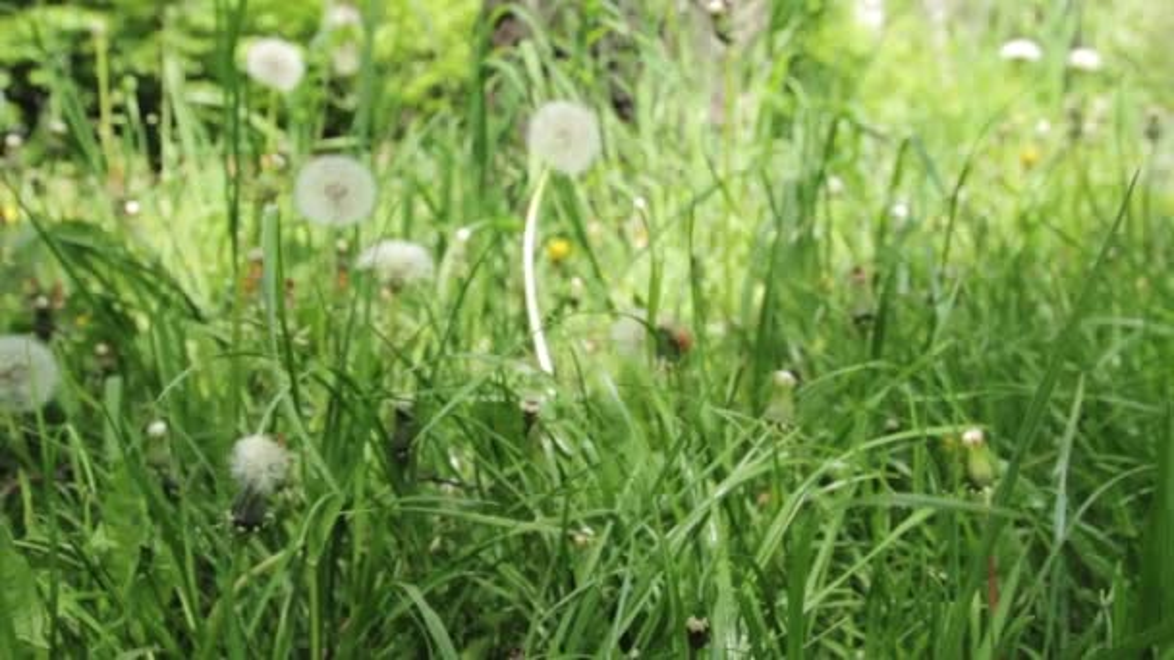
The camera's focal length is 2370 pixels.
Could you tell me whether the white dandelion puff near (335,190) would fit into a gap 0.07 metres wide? yes
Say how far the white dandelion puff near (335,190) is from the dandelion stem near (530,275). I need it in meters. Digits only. 0.12
